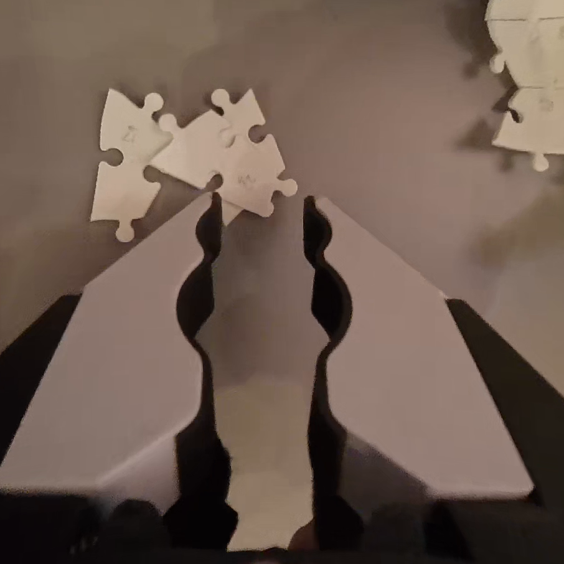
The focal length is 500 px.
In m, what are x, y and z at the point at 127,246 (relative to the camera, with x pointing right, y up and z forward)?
(-0.051, 0.012, 0.161)

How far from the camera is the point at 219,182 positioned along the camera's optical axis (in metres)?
0.160

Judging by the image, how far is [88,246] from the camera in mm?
158

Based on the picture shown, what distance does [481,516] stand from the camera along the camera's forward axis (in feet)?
0.209

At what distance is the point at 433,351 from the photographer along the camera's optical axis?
0.085 meters

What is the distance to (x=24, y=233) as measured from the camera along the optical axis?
0.507 feet

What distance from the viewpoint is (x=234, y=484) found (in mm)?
183

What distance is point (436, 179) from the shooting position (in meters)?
0.172

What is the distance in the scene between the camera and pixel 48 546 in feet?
0.190

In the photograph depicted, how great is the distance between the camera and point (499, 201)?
178mm
